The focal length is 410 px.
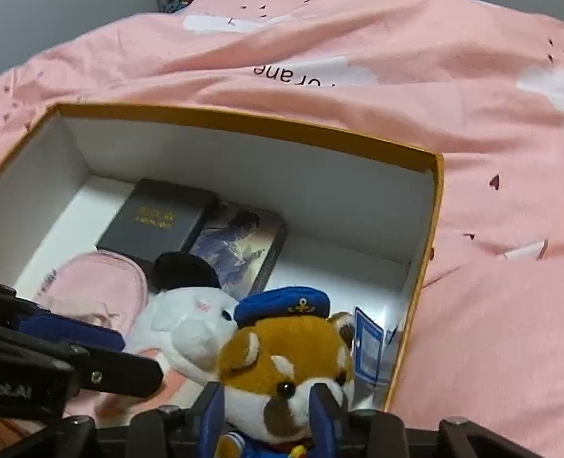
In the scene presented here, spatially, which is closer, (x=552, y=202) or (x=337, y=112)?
(x=552, y=202)

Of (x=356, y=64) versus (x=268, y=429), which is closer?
(x=268, y=429)

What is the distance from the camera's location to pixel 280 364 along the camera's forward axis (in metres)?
0.178

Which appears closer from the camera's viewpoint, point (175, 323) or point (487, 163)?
point (175, 323)

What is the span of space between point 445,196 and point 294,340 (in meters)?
0.227

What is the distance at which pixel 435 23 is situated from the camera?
1.571 feet

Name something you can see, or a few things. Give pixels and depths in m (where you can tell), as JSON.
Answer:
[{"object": "pink duvet", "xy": [525, 252]}, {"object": "paper tag", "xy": [367, 347]}, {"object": "red-panda plush", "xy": [287, 364], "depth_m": 0.178}]

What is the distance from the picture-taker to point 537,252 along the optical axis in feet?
0.956

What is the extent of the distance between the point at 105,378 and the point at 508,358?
199mm

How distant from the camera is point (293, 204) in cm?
30.2

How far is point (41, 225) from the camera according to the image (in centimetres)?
31.3

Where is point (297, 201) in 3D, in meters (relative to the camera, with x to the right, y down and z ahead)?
(0.011, -0.020, 0.296)

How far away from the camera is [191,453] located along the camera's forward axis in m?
0.087

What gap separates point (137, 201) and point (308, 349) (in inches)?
8.21

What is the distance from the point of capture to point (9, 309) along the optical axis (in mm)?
169

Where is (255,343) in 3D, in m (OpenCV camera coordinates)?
(-0.012, 0.051, 0.183)

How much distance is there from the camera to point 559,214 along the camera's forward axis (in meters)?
0.318

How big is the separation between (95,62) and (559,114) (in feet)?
2.078
